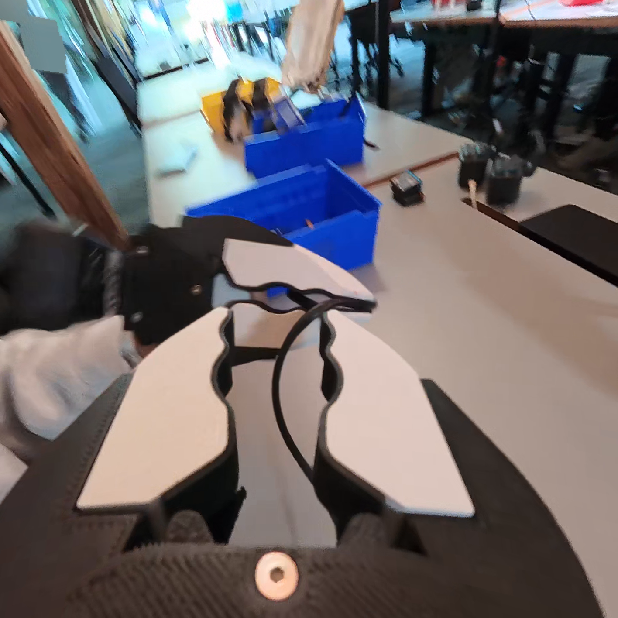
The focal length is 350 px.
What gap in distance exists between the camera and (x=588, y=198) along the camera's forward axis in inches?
24.92

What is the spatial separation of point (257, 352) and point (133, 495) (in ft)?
0.483

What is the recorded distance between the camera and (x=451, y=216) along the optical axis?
66.2cm

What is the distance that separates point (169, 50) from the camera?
3783mm

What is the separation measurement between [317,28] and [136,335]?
1203 mm

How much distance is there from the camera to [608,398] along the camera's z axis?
0.371m

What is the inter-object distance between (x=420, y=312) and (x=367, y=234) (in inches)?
5.60

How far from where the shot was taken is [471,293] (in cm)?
50.9

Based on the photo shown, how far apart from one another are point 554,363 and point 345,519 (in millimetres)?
424

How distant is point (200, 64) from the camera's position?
3409 mm

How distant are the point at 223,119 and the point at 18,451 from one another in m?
1.264

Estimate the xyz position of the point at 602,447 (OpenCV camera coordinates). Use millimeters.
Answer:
(264, 128, 336)

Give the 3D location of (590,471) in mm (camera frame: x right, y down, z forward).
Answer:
(244, 144, 322)

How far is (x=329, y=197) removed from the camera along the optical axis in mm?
707

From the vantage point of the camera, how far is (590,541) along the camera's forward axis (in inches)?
11.16

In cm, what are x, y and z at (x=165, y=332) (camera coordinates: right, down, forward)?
(-8.8, 1.5, 20.6)

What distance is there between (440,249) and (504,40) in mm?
2065

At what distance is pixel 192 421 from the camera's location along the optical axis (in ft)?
0.250
